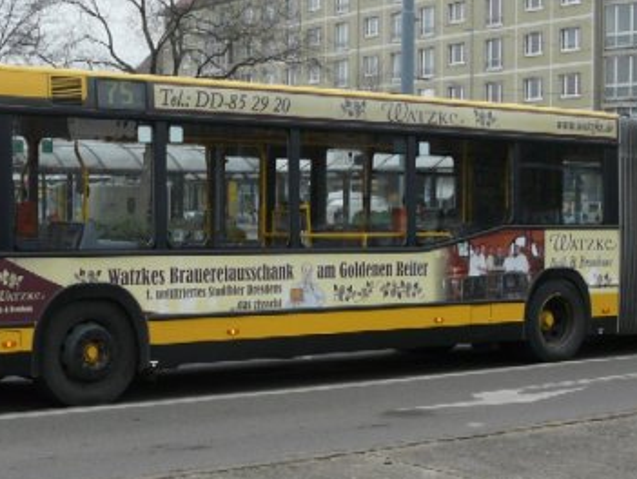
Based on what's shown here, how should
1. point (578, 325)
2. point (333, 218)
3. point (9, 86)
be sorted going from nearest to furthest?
point (9, 86) < point (333, 218) < point (578, 325)

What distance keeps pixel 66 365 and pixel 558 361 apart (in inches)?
235

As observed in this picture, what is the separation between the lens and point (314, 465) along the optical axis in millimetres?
8146

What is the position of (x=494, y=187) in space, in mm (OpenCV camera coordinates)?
(1832, -538, 14264)

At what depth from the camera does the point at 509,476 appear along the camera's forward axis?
7.81 metres

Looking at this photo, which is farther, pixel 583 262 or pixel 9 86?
pixel 583 262

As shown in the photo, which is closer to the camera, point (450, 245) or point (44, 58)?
point (450, 245)

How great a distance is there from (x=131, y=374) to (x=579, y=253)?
590 centimetres

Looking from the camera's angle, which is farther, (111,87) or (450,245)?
(450,245)

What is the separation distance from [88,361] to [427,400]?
284 centimetres

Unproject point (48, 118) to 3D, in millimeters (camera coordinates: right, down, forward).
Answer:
(-2125, -948, 10846)

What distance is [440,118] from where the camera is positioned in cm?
1371

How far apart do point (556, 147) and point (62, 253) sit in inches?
247

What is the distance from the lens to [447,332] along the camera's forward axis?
13.7m

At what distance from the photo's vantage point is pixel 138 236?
11.3 m

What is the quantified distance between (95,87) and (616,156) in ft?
22.7

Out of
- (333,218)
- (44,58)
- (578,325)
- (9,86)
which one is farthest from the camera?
(44,58)

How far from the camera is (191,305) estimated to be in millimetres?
11626

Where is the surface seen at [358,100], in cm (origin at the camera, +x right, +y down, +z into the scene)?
(38, -131, 1299)

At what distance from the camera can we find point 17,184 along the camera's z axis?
34.8 ft

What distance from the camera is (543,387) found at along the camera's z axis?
490 inches

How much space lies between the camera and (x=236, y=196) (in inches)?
473

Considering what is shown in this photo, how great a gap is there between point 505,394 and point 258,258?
8.08ft
